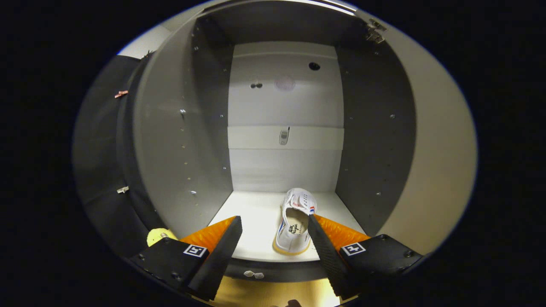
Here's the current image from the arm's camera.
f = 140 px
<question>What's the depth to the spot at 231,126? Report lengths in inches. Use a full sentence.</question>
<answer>From the viewpoint of this photo, the spot at 231,126 is 15.2 inches away.</answer>
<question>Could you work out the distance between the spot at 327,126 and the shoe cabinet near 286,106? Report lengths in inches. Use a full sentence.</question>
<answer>The direct distance between the spot at 327,126 and the shoe cabinet near 286,106 works out to 5.3 inches.</answer>
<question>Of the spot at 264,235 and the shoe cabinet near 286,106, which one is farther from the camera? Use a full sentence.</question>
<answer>Ranking the shoe cabinet near 286,106 and the spot at 264,235 by depth, the farther comes out as the shoe cabinet near 286,106.</answer>
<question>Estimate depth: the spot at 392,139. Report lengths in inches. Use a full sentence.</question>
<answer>In this image, the depth of the spot at 392,139 is roughly 6.5 inches.</answer>
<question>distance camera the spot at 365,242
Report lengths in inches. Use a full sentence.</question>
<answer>The distance from the camera to the spot at 365,242 is 2.6 inches.</answer>
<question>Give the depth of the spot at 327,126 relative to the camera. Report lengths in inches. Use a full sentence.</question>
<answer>From the viewpoint of this photo, the spot at 327,126 is 14.5 inches away.</answer>
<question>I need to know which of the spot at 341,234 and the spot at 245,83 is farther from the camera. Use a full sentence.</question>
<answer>For the spot at 341,234 versus the spot at 245,83, the deeper object is the spot at 245,83.</answer>
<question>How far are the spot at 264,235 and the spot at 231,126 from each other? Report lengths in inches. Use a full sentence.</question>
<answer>A straight line from the spot at 264,235 to the spot at 231,126 would be 13.3 inches long.</answer>
